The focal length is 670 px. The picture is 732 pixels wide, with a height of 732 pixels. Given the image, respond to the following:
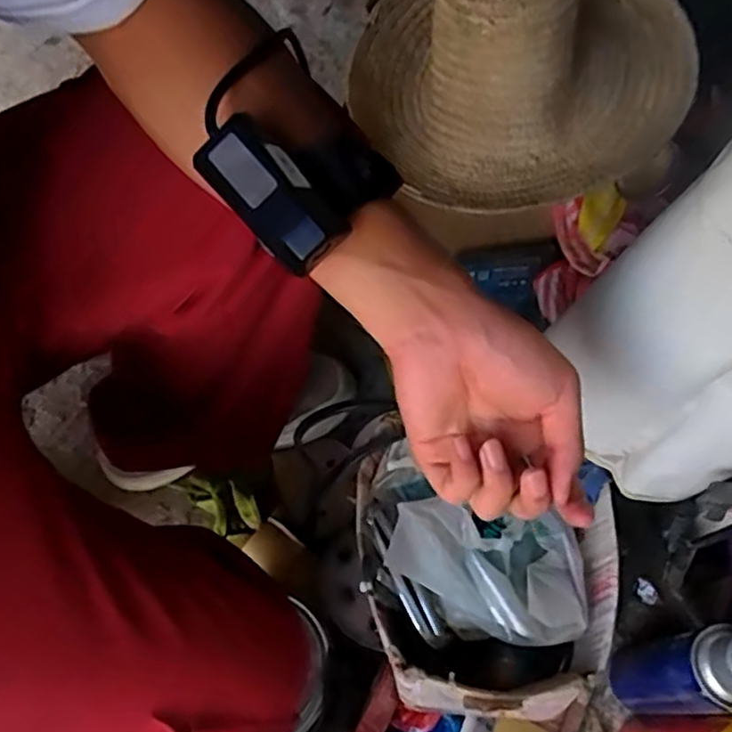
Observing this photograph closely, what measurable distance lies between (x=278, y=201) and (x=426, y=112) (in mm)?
508

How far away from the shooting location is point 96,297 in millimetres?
440

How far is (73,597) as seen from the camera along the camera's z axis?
38.8cm

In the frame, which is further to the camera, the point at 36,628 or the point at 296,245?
the point at 36,628

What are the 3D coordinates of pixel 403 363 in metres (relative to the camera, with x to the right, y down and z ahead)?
(0.018, -0.001, 0.321)

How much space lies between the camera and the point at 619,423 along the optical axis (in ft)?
1.541

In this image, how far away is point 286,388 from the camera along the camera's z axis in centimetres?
75.1

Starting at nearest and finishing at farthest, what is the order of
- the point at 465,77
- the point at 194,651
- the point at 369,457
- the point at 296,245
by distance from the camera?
1. the point at 296,245
2. the point at 194,651
3. the point at 369,457
4. the point at 465,77

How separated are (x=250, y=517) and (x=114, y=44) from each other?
1.614 feet

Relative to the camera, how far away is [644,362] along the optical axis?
41.8 cm

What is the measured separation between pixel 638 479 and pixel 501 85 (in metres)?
0.407

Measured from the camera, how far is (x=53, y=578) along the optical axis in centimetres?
38.9

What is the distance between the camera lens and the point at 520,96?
66.7 cm

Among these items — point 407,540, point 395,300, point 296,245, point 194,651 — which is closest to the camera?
point 296,245

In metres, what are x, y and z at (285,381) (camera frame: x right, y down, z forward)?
(-0.089, 0.017, 0.749)

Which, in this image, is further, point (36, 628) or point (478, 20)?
point (478, 20)

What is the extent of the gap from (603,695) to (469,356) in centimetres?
44.5

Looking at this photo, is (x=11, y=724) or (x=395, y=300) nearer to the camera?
(x=395, y=300)

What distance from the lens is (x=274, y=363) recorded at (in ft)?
2.434

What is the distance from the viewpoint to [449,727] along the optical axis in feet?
1.939

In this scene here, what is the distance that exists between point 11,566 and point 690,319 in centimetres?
40.4

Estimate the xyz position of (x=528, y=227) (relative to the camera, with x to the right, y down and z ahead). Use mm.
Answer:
(184, -157, 752)

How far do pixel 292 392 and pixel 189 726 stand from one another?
416mm
